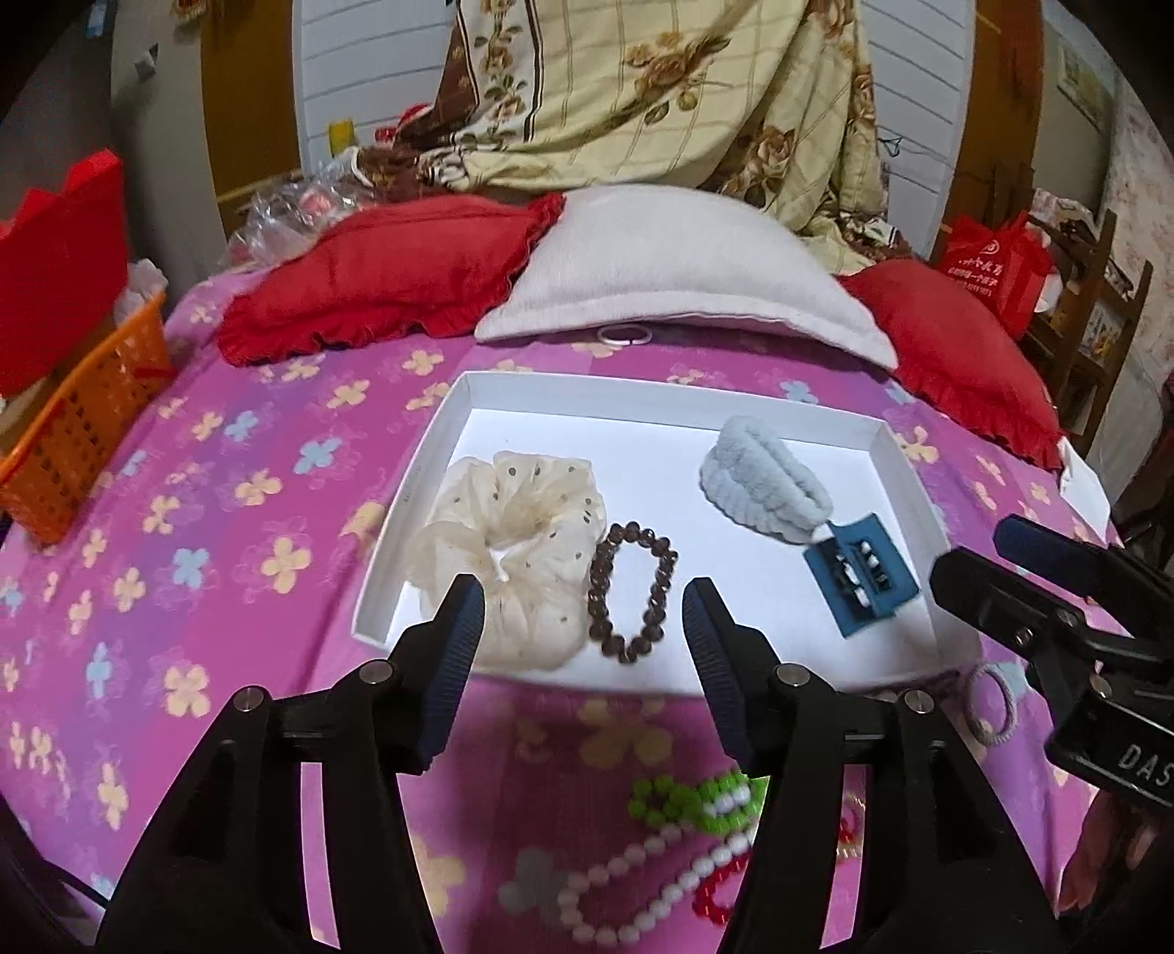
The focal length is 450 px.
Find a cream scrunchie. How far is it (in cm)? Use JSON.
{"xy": [536, 508], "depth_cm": 23.8}
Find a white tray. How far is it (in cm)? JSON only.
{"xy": [646, 435], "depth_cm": 32.2}
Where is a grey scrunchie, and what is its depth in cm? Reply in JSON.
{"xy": [752, 478], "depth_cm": 24.8}
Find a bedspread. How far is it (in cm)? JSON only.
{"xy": [210, 568], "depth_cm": 22.4}
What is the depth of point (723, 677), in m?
0.08
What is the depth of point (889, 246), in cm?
77.2
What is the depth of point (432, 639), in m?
0.09
